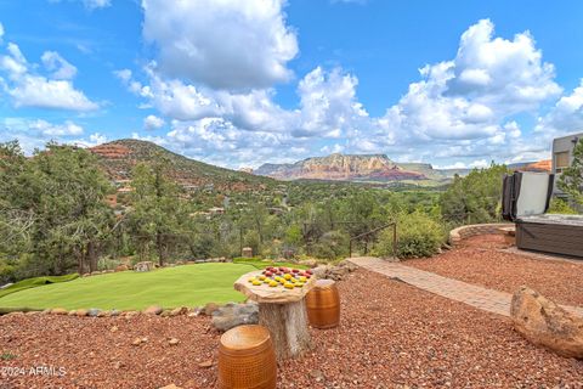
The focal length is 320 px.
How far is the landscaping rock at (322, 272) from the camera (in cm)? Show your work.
Opposite edges: (312, 270), (329, 270)
Physical size ≈ 35.1 cm
Apparent size = 329 - 312 = 17 px
Depth = focal length * physical size / apparent size = 320 * 35.1 / 17 = 660.7 cm
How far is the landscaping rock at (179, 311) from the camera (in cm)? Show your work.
Opposite edges: (170, 313), (187, 309)
Physical size ≈ 26.0 cm
Apparent size = sqrt((187 - 170)^2 + (313 - 309)^2) = 17 px
Depth = focal length * physical size / apparent size = 320 * 26.0 / 17 = 489.4 cm
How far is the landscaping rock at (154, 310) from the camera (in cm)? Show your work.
Opposite edges: (144, 309), (162, 310)
Physical size ≈ 26.4 cm
Apparent size = sqrt((162 - 144)^2 + (310 - 309)^2) = 18 px
Depth = focal length * physical size / apparent size = 320 * 26.4 / 18 = 469.3 cm
